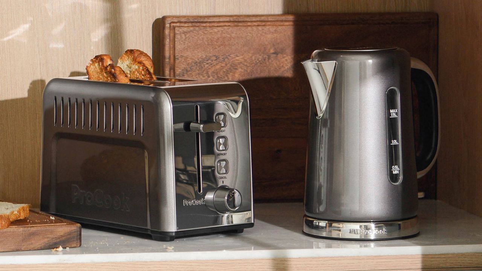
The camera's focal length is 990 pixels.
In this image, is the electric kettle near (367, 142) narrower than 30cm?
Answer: Yep
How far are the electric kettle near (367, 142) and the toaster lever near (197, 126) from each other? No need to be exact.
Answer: Looks like 21cm.
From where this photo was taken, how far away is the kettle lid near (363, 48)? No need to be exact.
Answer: 127cm.
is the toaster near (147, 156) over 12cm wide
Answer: Yep
